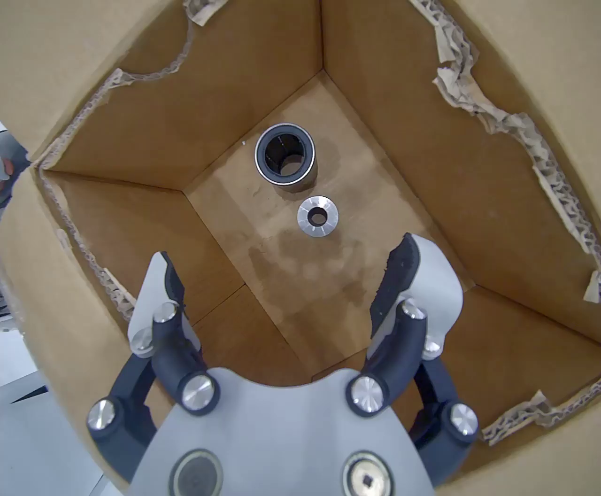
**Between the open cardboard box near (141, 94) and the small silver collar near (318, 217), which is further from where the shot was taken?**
The small silver collar, by depth.

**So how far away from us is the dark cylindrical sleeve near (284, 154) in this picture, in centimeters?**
It's 23.7 centimeters away.

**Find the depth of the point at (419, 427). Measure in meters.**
The camera is 0.067 meters from the point at (419, 427).

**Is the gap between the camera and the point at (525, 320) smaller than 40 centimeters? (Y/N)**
Y

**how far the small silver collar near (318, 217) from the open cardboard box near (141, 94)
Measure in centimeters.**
It's about 16.2 centimeters.

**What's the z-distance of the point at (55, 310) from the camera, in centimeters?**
Estimated at 13.9 centimeters.

